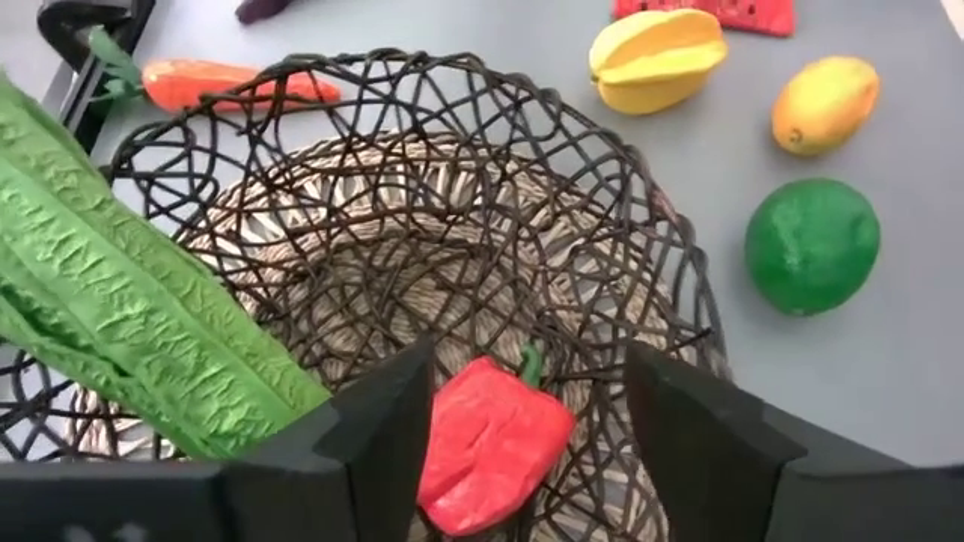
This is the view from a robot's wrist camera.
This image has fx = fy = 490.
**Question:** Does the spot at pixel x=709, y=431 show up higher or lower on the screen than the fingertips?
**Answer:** Lower

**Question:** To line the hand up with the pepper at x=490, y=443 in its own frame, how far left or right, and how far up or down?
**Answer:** Left by 0.009 metres, down by 0.091 metres

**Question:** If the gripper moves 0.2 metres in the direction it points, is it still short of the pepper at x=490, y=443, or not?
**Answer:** Nope

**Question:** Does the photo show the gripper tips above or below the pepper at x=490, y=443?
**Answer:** Above

